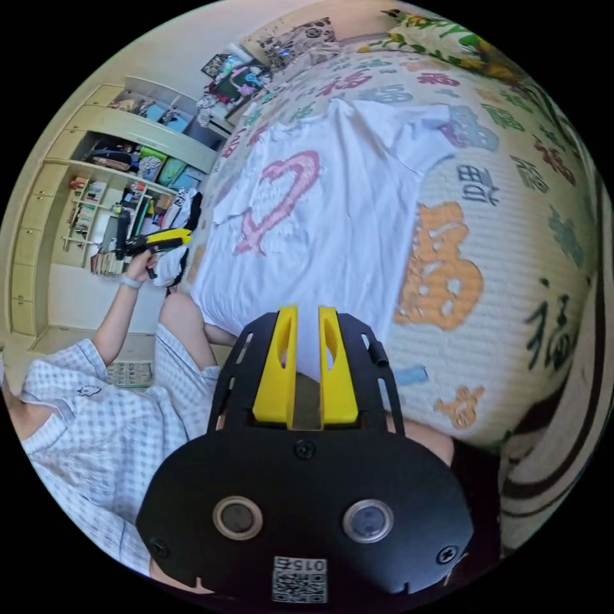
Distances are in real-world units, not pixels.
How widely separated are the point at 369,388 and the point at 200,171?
2.91 meters

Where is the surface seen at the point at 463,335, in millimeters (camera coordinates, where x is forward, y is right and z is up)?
(145, 166, -26)

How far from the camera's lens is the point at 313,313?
0.26m

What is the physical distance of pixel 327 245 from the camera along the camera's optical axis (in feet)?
0.84

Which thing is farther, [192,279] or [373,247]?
[192,279]

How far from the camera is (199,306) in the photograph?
532mm

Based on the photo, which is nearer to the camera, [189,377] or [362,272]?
[362,272]

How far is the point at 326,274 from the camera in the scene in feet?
0.83

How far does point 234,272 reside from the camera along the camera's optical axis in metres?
0.40

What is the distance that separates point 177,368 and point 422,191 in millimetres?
628

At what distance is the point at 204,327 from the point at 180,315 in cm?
9.2

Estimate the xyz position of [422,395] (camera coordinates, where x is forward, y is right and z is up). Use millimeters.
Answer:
(162, 130, -93)

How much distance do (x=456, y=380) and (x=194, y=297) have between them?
0.67 m

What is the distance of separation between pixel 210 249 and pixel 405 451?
2.033 feet

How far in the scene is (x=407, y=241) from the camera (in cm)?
19.0

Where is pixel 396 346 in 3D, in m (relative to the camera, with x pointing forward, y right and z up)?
(0.188, 0.104, -0.040)

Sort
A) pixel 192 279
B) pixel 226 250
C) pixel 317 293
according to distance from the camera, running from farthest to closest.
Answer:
pixel 192 279 > pixel 226 250 > pixel 317 293

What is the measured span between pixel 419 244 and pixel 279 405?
220 millimetres

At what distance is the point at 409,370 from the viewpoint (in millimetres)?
175

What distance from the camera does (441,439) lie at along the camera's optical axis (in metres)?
0.14

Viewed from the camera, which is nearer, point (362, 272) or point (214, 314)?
point (362, 272)

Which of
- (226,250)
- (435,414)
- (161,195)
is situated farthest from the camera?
(161,195)

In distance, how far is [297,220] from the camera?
294 millimetres
